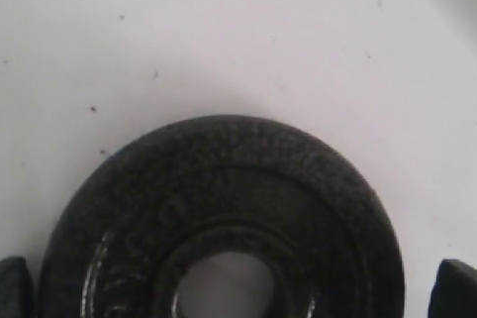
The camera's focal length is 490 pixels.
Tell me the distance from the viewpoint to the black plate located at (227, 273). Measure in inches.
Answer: 5.3
